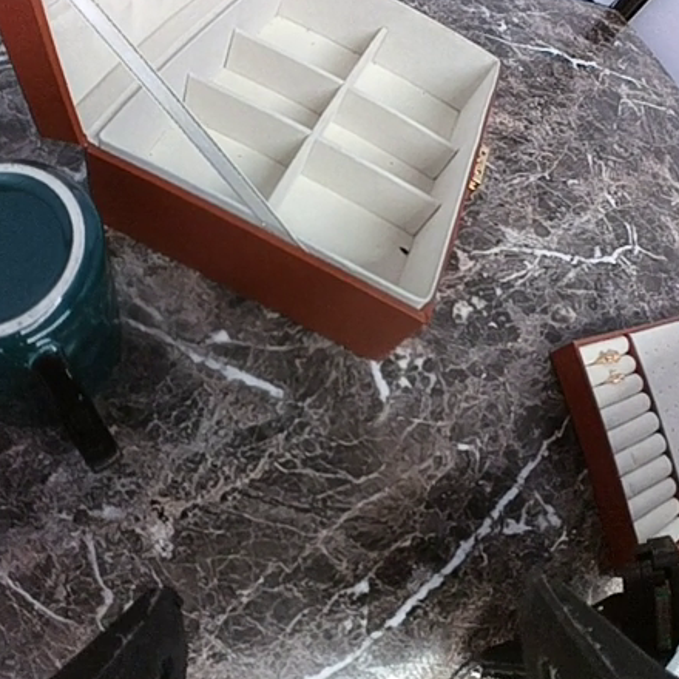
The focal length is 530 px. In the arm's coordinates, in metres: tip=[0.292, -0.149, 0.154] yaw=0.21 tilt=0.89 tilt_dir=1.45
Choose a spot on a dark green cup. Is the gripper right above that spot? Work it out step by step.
Dark green cup: pixel (5, 297)
Going straight down, the gripper lands at: (232, 577)
Offset right in the image ≈ -0.094 m
Offset up in the image ≈ 0.083 m
Image right, in the arm's axes = (cos(yaw), sin(yaw)) = (cos(0.21), sin(0.21)) = (0.978, 0.208)
Image up, in the arm's axes = (-sin(yaw), cos(yaw)) = (-0.208, 0.978)
Move = offset right × image right + offset up × image up = -0.094 × (0.978, 0.208) + 0.083 × (-0.208, 0.978) = (-0.109, 0.062) m
Goal = tip + move = (0.292, -0.149) + (-0.109, 0.062) = (0.183, -0.087) m
Distance to move = √((-0.109)² + 0.062²) = 0.125 m
Lined up (within 0.02 m)? 0.125 ≥ 0.02, so no
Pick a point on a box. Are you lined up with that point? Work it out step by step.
Box: pixel (656, 392)
Going straight down, the gripper lands at: (232, 577)
Offset right in the image ≈ 0.273 m
Offset up in the image ≈ 0.101 m
Image right, in the arm's axes = (cos(yaw), sin(yaw)) = (cos(0.21), sin(0.21)) = (0.978, 0.208)
Image up, in the arm's axes = (-sin(yaw), cos(yaw)) = (-0.208, 0.978)
Move = offset right × image right + offset up × image up = 0.273 × (0.978, 0.208) + 0.101 × (-0.208, 0.978) = (0.246, 0.156) m
Goal = tip + move = (0.292, -0.149) + (0.246, 0.156) = (0.538, 0.007) m
Distance to move = √(0.246² + 0.156²) = 0.291 m
Lined up (within 0.02 m)? 0.291 ≥ 0.02, so no
